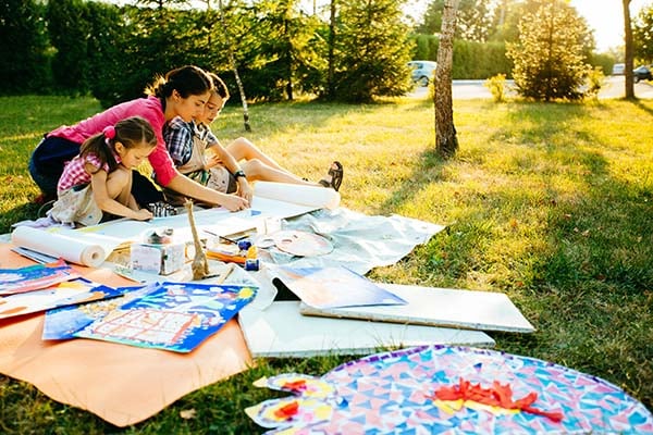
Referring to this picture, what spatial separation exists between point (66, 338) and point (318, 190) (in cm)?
219

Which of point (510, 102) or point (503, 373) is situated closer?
point (503, 373)

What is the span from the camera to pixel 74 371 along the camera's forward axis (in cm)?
189

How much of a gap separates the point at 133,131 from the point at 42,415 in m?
1.93

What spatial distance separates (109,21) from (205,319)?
582 inches

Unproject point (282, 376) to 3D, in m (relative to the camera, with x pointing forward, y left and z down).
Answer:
(1.83, 0.15, 0.53)

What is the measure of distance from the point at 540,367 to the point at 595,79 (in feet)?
41.9

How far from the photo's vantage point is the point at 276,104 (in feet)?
42.3

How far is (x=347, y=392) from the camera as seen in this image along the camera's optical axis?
1.77 m

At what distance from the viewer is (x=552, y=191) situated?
4.46 metres

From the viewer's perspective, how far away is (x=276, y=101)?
13648 mm

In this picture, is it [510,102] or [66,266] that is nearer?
[66,266]

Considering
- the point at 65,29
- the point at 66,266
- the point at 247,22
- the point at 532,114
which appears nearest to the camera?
the point at 66,266

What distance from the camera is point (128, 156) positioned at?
3.29 meters

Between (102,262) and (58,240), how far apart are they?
0.27 meters

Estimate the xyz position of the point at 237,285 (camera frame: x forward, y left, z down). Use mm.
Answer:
(2574, 415, 318)

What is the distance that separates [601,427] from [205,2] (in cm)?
872

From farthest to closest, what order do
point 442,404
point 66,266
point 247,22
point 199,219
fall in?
point 247,22 → point 199,219 → point 66,266 → point 442,404

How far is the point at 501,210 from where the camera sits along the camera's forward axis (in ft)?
12.9

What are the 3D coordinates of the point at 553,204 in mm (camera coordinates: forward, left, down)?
(4055, -1671, -92)

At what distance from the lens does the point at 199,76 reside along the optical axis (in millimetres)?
3598

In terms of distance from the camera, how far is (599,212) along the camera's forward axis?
12.7 ft
